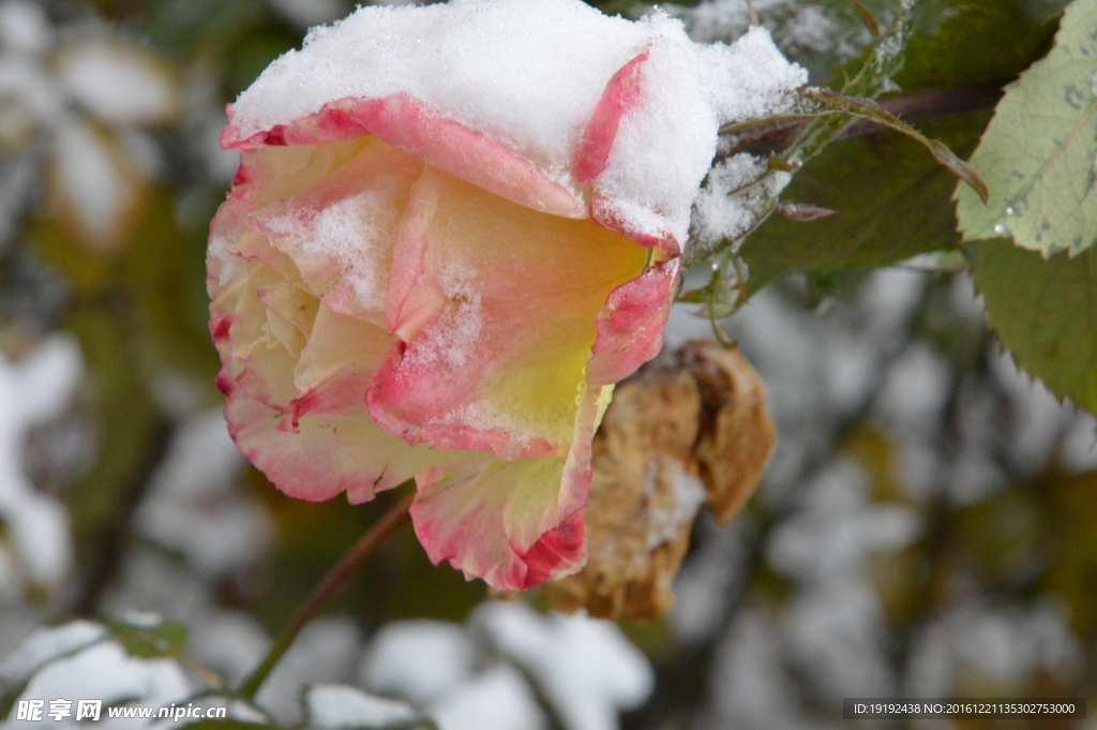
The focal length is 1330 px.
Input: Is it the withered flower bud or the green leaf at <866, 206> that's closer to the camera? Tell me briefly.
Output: The green leaf.
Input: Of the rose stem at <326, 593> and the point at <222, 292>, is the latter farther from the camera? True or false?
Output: False
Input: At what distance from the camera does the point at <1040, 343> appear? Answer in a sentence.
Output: The camera is 205 mm from the point at <1040, 343>.
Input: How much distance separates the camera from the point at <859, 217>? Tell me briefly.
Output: Around 198 mm.
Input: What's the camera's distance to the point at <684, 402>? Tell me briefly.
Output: Depth: 225 mm.
